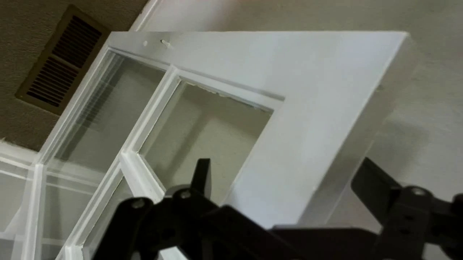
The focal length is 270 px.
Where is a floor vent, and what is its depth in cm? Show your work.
Position in the image: (52, 81)
Opposite edges: (37, 106), (90, 17)
Apparent size = √((90 - 37)² + (106 - 17)²) = 104 px
Actual size ≈ 33.3 cm
Depth = focal length · actual size / apparent size = 270 · 33.3 / 104 = 86.5 cm
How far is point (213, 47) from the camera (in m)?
0.28
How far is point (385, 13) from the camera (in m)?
0.28
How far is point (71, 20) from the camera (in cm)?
82.9
